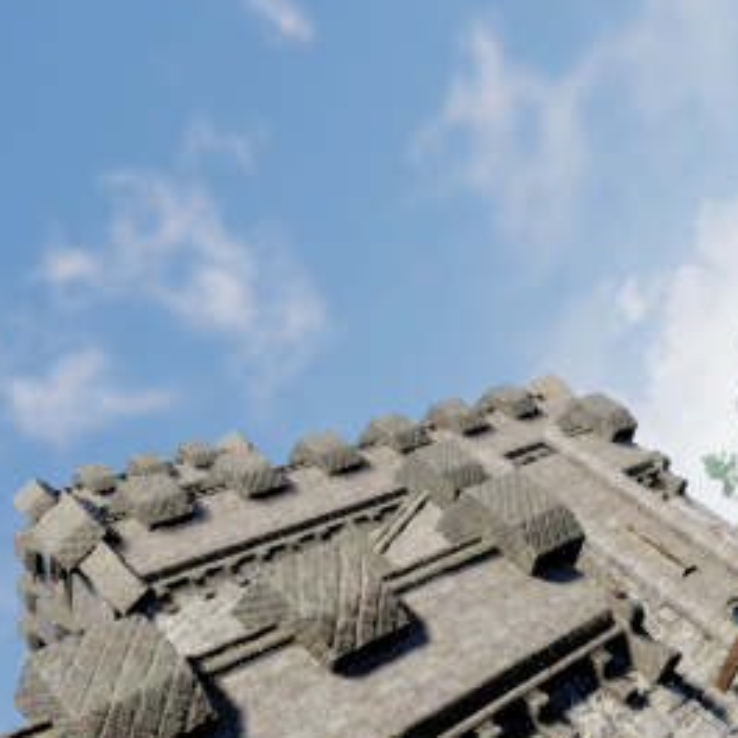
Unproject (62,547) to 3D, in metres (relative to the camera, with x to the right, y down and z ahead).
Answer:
(-7.70, 4.84, 24.89)

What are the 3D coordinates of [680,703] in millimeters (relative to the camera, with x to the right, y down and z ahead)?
(4770, 5175, 12612)

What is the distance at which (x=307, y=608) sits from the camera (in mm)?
12056

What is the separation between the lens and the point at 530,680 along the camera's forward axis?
1212 cm

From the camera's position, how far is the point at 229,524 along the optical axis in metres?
26.5

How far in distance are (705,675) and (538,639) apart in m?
8.59

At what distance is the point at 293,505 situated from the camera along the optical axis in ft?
91.0

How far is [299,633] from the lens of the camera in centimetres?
1214

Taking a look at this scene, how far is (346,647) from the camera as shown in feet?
38.7

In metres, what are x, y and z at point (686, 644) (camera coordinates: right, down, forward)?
(7.59, 6.67, 19.82)

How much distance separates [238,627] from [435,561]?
1066cm

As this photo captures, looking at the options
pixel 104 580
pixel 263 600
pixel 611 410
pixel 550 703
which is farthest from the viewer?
pixel 611 410

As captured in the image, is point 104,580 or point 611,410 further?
point 611,410

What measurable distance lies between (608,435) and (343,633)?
17264 mm

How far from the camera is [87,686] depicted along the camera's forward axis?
1050 centimetres

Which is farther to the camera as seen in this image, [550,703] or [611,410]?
[611,410]

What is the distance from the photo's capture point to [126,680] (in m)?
10.6

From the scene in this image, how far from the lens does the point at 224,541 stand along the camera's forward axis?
84.5ft

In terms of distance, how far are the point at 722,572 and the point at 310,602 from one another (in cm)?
1489

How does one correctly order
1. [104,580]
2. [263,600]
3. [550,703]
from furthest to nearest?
[104,580] → [263,600] → [550,703]

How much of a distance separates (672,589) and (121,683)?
14.6 meters

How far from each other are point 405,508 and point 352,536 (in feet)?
5.22
